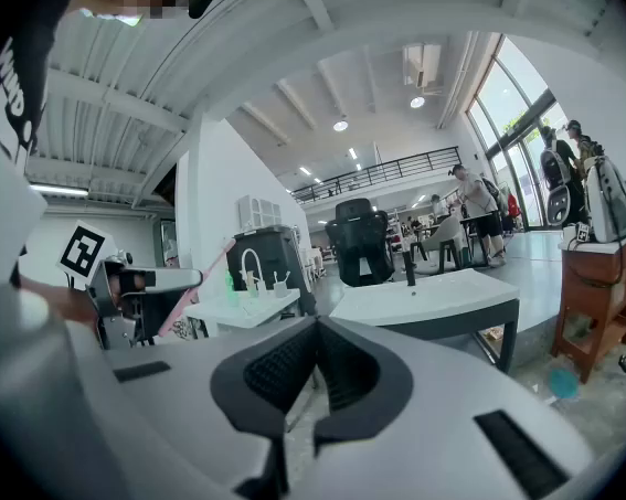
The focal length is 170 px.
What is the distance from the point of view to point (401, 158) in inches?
195.61

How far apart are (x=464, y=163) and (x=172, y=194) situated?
7838 mm

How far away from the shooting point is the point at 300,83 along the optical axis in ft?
12.108

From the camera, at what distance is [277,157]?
6.158 m

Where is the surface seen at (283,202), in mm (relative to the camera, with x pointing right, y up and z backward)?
(-760, 1188, -4050)

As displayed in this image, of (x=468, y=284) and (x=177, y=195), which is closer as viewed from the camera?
(x=468, y=284)

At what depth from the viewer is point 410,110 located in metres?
4.338

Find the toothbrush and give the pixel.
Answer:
[215, 258]

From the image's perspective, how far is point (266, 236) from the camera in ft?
4.990

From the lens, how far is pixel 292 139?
5.781 metres

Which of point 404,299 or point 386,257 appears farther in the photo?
point 386,257

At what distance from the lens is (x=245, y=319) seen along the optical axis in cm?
70.2

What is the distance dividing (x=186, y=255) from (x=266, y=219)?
61.32 inches

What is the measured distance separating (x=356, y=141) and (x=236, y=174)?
4918 mm

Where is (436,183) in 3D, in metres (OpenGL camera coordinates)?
(4.254, 2.226, -4.588)

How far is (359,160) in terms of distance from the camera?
594.7 centimetres

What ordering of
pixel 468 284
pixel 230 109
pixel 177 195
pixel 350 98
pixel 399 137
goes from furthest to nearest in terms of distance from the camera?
pixel 399 137 > pixel 350 98 > pixel 177 195 > pixel 230 109 > pixel 468 284

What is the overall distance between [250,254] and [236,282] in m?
0.300
